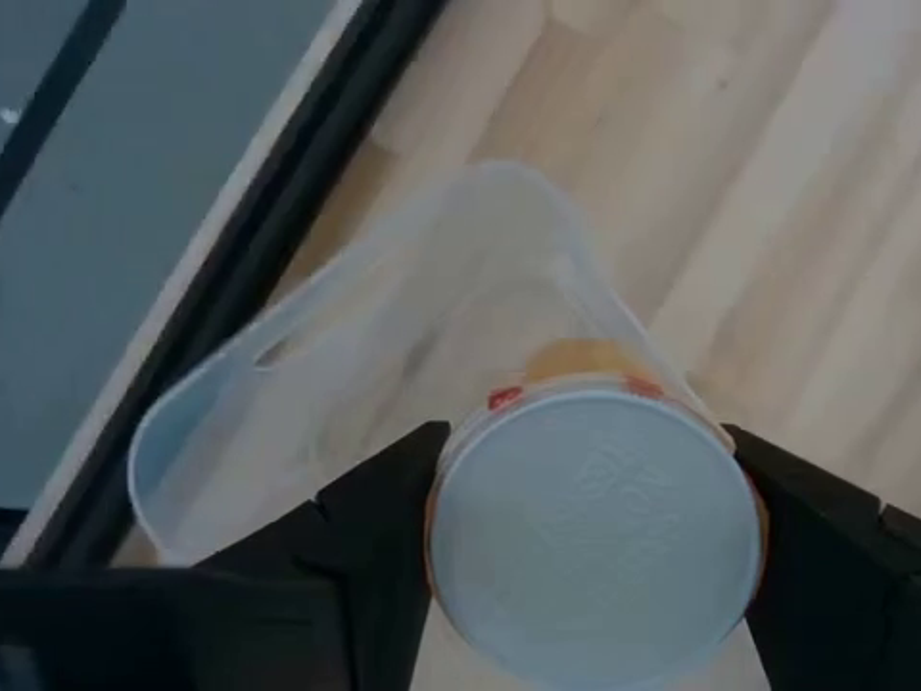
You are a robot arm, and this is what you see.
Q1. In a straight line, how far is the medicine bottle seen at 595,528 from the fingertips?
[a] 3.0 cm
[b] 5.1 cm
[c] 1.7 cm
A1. [a]

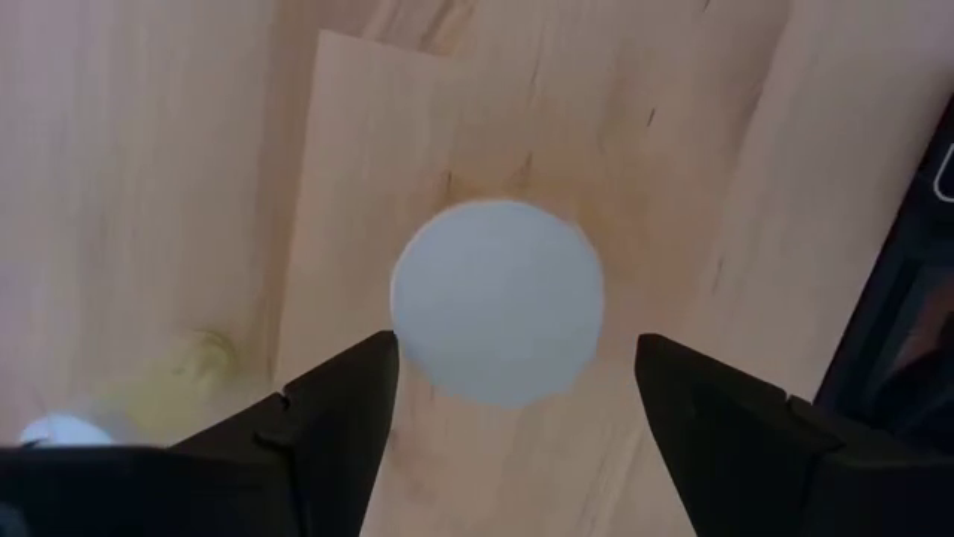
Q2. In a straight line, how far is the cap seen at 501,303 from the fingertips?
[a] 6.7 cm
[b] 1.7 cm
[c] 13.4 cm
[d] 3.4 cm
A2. [b]

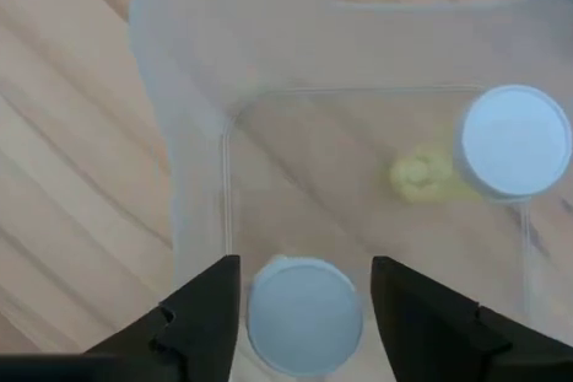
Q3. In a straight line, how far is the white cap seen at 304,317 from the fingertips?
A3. 2.2 cm.

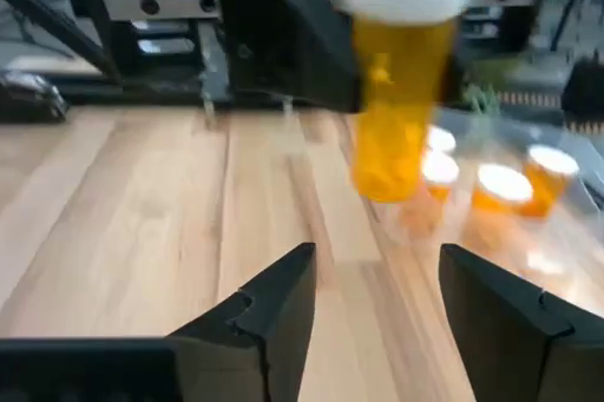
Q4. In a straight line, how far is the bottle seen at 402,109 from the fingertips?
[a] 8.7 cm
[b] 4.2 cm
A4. [b]

